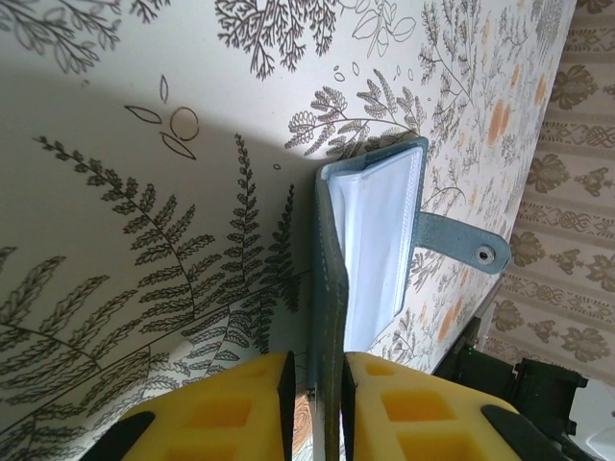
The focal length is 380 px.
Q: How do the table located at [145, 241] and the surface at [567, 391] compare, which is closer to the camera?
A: the table located at [145, 241]
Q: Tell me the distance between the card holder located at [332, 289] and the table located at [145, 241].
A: 4.2 cm
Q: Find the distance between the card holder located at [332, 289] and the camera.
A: 7.8 cm
